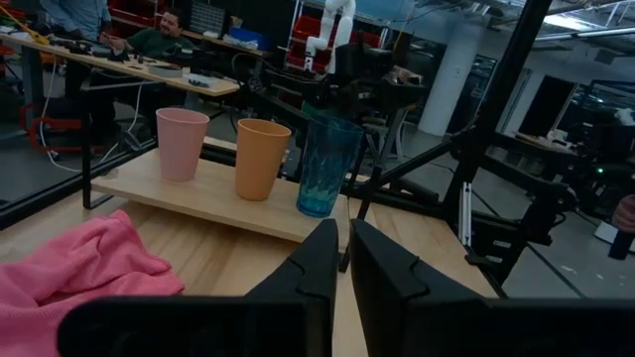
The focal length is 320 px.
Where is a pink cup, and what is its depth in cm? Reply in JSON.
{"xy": [183, 144], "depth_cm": 50.9}
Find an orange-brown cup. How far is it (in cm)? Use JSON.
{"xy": [262, 158], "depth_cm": 50.1}
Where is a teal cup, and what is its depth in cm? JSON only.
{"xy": [327, 166], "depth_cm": 50.8}
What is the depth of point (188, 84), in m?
1.75
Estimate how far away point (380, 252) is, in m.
0.08
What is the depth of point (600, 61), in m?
4.21
